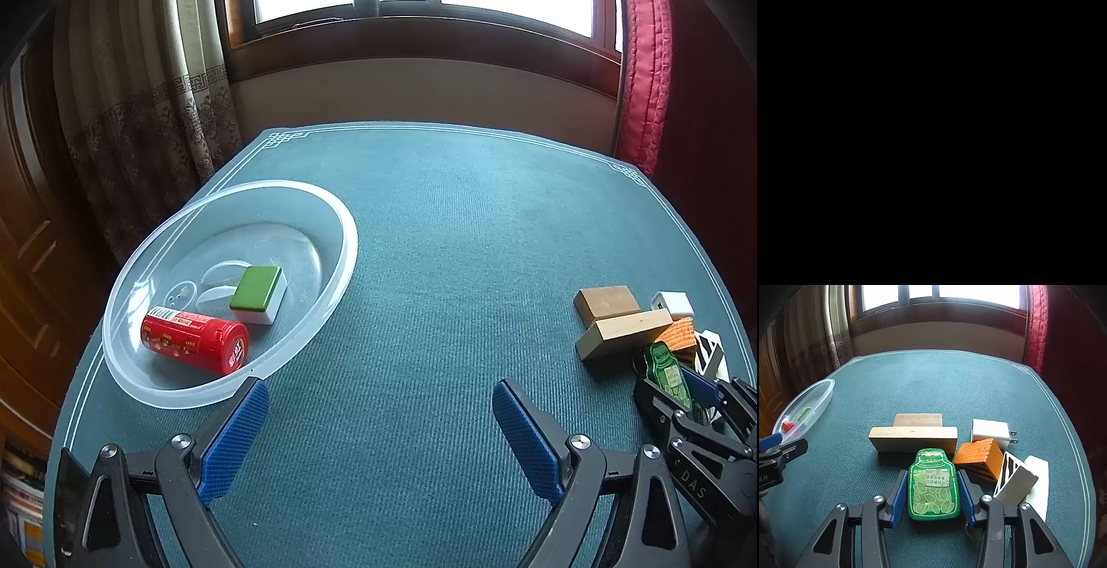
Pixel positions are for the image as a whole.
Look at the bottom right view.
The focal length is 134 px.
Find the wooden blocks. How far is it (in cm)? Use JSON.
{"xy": [913, 437], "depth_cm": 12.3}
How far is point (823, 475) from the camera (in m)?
0.125
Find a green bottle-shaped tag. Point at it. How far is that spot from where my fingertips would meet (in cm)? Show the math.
Where the fingertips would meet: pixel (934, 475), depth ≈ 12.9 cm
Green bottle-shaped tag: pixel (933, 485), depth ≈ 10.2 cm
Forward = object depth - fingertip depth = 10.2 - 12.9 = -2.7 cm
Right of the fingertips ≈ -0.2 cm
Down from the fingertips ≈ 0.1 cm
Straight-line distance = √(forward² + right² + down²) = √((-2.7)² + (-0.2)² + 0.1²) = 2.7 cm
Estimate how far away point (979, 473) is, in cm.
12.0
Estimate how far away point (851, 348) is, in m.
0.619
